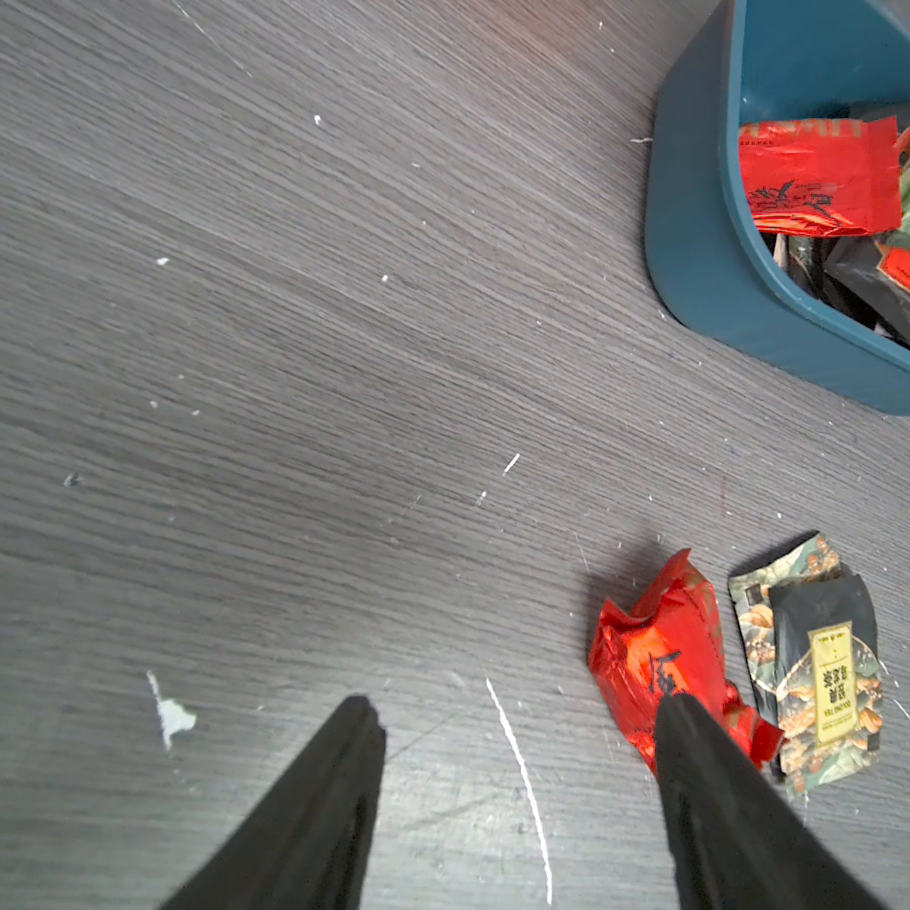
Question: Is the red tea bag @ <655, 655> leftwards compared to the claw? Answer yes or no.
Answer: no

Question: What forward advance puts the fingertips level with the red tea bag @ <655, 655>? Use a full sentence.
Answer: Projected onto the approach axis, the distance from the fingertips to the red tea bag @ <655, 655> comes to 7.1 cm.

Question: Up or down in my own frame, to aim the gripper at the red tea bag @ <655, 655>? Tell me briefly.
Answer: Go down.

